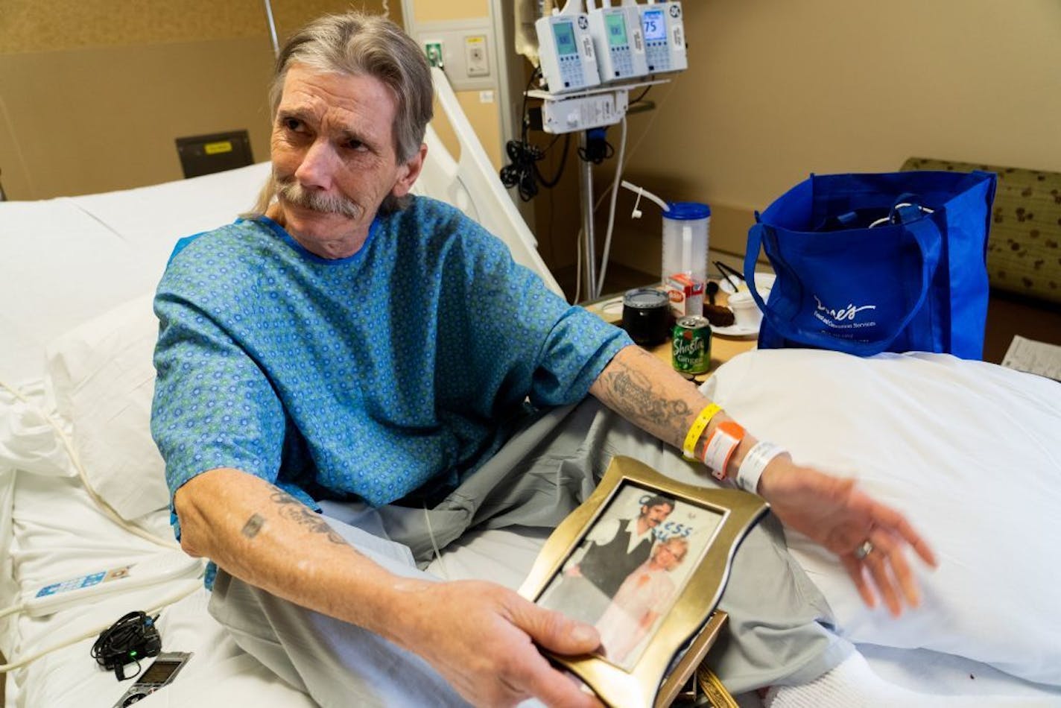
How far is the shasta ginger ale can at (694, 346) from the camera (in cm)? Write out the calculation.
Edge pixels: (693, 315), (691, 377)
Physical span ≈ 12.6 cm
Span in the image = √((693 − 691)² + (377 − 315)²) = 62 px
Focal length ≈ 670 px
Depth = focal length × physical span / span in the image = 670 × 12.6 / 62 = 136.2 cm
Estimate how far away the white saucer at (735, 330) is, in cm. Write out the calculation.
Edge pixels: (711, 330), (758, 331)
Physical span ≈ 10.9 cm
Span in the image = √((758 − 711)² + (331 − 330)²) = 47 px
Depth = focal length × physical span / span in the image = 670 × 10.9 / 47 = 155.4 cm
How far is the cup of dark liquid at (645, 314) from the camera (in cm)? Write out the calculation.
Edge pixels: (648, 287), (648, 348)
Physical span ≈ 14.0 cm
Span in the image = 348 − 287 = 61 px
Depth = focal length × physical span / span in the image = 670 × 14.0 / 61 = 153.8 cm
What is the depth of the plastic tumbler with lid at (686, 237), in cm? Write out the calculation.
Edge pixels: (696, 202), (695, 281)
Physical span ≈ 20.7 cm
Span in the image = √((696 − 695)² + (281 − 202)²) = 79 px
Depth = focal length × physical span / span in the image = 670 × 20.7 / 79 = 175.6 cm
